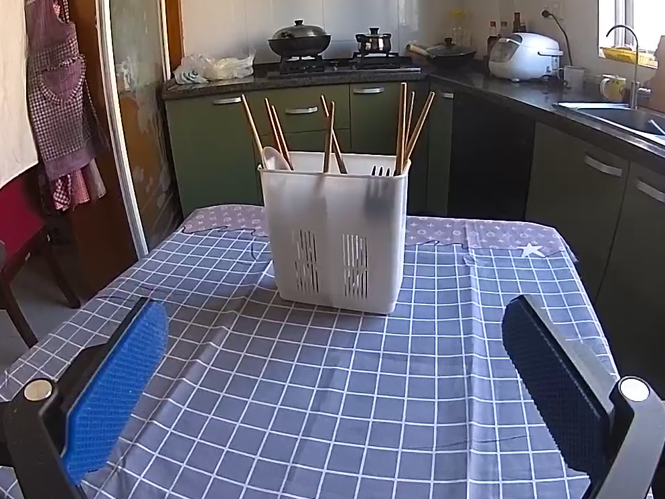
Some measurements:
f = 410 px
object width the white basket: 13.8 cm.
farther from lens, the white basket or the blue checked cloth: The white basket.
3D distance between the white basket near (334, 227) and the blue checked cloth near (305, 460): 21.6 cm.
